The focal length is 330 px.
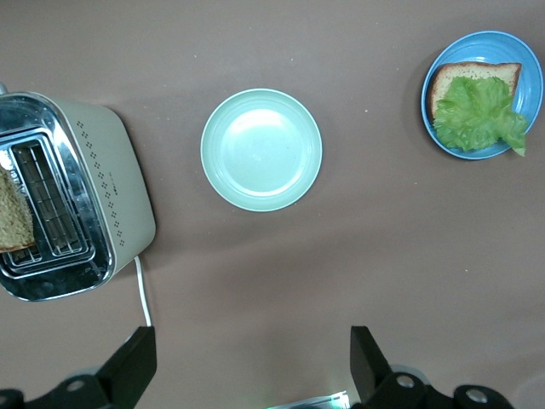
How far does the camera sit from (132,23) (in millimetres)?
516

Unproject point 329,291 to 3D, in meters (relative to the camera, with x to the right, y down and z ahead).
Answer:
(0.101, 0.156, 0.617)

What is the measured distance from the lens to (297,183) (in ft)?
1.844

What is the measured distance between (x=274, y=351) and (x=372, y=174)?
15.15 inches

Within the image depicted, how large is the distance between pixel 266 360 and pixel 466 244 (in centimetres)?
43.7

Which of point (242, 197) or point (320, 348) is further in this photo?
point (320, 348)

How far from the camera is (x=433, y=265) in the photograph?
0.610 meters

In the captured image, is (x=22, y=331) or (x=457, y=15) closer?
(x=457, y=15)

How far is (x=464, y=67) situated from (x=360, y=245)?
0.336 meters

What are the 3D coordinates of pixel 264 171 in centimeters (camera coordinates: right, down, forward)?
(-1.8, -6.2, 56.3)

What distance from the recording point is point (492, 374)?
2.166ft

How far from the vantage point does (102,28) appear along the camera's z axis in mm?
516

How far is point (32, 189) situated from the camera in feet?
1.277

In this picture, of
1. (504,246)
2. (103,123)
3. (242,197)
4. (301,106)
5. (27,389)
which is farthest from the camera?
(27,389)

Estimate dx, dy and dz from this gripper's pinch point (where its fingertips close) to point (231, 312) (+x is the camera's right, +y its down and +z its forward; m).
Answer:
(-0.073, 0.134, 0.458)

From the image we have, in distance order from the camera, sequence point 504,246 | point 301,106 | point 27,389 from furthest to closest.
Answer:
point 27,389 > point 504,246 > point 301,106

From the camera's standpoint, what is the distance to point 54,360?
0.635 metres

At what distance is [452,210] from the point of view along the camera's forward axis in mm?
589

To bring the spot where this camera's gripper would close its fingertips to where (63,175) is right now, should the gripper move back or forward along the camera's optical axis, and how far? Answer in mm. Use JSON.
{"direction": "forward", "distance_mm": 217}

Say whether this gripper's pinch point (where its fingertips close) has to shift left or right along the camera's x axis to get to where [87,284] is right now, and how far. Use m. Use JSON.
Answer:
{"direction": "left", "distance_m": 0.227}

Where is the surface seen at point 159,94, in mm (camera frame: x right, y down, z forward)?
(-190, -187, 539)

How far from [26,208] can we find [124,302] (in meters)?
0.283

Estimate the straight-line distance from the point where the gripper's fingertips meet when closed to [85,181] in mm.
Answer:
325

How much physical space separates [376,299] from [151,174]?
470mm

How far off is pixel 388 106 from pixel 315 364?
0.502 metres

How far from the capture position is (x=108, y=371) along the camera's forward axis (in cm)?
11.4

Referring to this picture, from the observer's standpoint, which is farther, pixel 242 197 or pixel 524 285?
pixel 524 285
